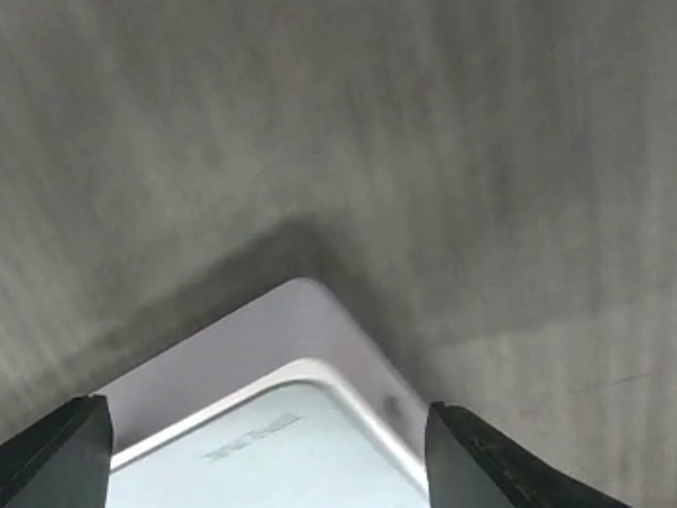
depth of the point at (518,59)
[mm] About 133 mm from the camera.
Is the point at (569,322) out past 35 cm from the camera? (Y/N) N
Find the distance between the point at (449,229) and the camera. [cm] Looks like 15.1 cm.
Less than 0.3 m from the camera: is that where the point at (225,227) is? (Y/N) Y
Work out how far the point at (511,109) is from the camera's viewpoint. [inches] 5.4 in from the camera.
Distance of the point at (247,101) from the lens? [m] Roughly 0.133 m.
